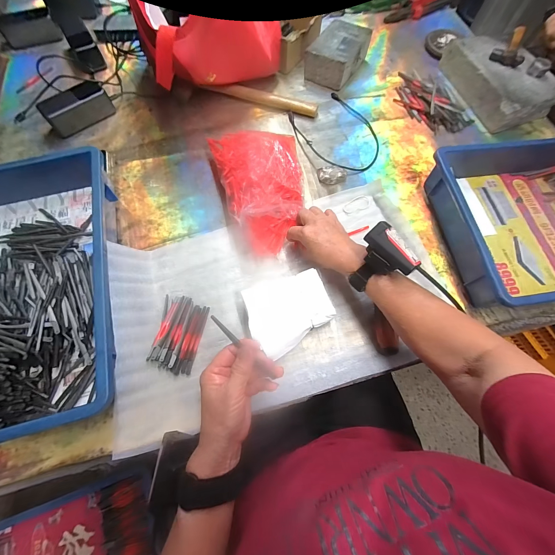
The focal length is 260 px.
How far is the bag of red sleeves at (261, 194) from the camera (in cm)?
45.7
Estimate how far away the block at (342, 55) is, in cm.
61.4
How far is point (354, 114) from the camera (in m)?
0.537
